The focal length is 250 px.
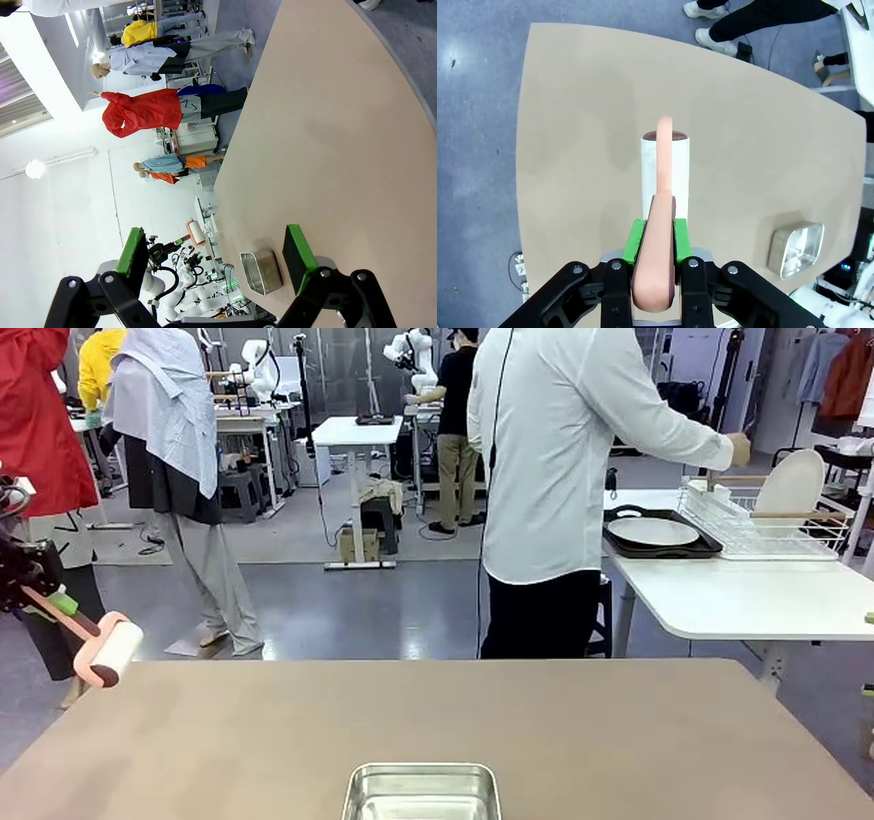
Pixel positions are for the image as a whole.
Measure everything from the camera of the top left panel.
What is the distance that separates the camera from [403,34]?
2.615ft

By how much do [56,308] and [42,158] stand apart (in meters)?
5.50

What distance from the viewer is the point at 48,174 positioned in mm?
4337

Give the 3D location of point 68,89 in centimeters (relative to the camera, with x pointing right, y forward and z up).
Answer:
(-217.0, 298.5, 113.2)

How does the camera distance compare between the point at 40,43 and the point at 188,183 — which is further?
the point at 188,183

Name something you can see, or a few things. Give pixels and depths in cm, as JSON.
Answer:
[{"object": "pan", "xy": [262, 272], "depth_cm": 57.5}]

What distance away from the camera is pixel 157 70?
1.99 meters

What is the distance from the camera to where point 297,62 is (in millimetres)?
343

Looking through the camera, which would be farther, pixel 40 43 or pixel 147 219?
pixel 147 219

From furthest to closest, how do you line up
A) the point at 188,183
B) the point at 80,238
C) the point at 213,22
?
the point at 188,183
the point at 80,238
the point at 213,22

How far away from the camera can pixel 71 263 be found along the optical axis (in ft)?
12.83

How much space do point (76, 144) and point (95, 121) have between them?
31.26 inches

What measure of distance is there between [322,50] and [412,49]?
968mm

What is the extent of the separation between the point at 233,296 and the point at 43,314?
4173 mm

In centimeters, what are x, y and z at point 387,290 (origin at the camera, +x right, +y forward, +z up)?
(20.9, 23.1, -15.3)

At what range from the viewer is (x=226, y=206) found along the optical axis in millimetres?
1062

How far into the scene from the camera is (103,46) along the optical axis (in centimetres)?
445.6

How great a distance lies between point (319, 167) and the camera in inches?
13.93
